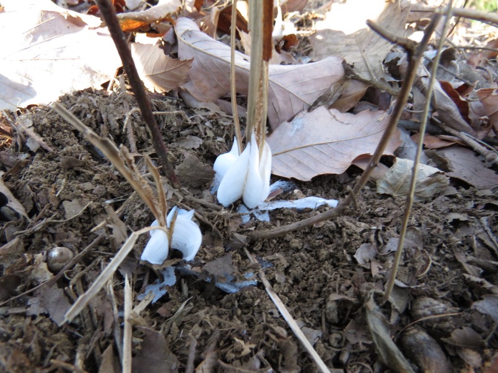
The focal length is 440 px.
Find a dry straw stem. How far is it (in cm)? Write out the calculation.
Location: (416, 161)
Edges: (386, 301), (451, 0)
Size in the image = √((451 − 386)² + (301 − 0)²) = 308 px
Physical size ≈ 21.8 cm
Distance from the camera = focal length × physical size / size in the image = 440 × 21.8 / 308 = 31.1 cm
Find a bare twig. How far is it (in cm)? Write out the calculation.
Location: (382, 143)
Edges: (281, 235), (440, 15)
Size in the image = √((440 − 281)² + (235 − 15)²) = 271 px
Physical size ≈ 18.4 cm
Distance from the camera = focal length × physical size / size in the image = 440 × 18.4 / 271 = 29.9 cm
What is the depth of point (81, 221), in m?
0.389
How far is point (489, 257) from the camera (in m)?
0.393
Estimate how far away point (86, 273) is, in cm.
35.2
